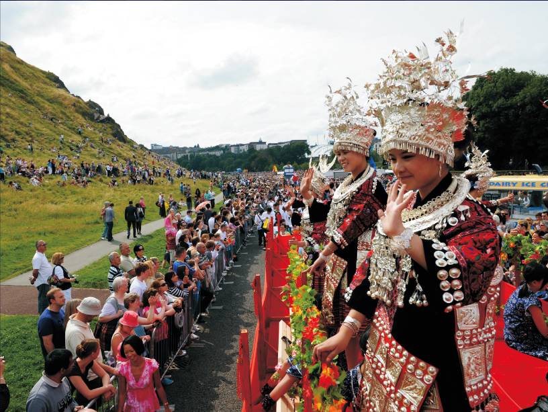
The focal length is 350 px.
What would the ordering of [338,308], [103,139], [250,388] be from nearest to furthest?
[250,388] < [338,308] < [103,139]

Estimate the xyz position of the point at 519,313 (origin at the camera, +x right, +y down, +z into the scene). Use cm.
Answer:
(297, 130, 422)

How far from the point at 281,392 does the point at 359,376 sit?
3.29ft

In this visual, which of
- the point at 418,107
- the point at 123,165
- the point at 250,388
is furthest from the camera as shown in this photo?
the point at 123,165

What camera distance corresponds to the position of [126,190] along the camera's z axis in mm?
35188

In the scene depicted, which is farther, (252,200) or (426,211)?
(252,200)

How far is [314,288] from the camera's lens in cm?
473

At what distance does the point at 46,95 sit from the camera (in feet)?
241

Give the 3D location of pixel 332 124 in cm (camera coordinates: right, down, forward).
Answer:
(68, -96, 407)

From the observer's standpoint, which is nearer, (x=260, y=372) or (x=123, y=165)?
(x=260, y=372)

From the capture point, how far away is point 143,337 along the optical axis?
5066 millimetres

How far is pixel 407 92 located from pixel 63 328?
18.1ft

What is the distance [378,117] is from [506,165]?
138 ft

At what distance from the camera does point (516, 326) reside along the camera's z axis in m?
4.26

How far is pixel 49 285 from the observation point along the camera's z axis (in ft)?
26.3

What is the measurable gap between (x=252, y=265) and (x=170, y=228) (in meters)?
3.29

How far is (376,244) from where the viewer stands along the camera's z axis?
2.03 meters

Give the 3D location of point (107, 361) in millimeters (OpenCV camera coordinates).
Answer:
(-2340, 2175, 4891)

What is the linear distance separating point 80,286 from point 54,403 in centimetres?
808

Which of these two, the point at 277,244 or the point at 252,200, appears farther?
the point at 252,200

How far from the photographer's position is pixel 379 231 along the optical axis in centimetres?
201

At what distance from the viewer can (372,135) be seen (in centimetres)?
395

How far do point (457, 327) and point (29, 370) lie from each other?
7.09 meters
